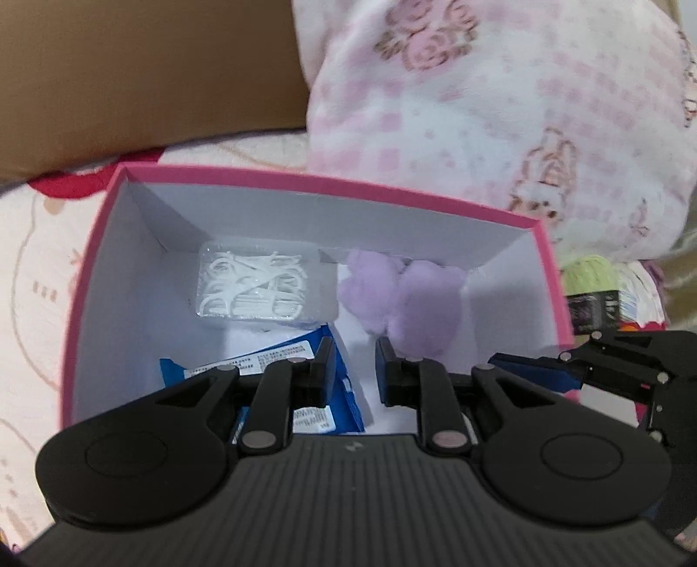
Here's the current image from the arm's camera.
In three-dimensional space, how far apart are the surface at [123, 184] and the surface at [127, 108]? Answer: 11.7 cm
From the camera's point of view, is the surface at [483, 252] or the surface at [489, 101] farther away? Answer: the surface at [483, 252]
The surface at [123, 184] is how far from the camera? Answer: 14.7 cm
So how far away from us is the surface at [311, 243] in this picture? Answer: 23.8 cm
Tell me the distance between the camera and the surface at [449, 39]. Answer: 17.1 cm
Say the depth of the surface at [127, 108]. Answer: 20.0 cm
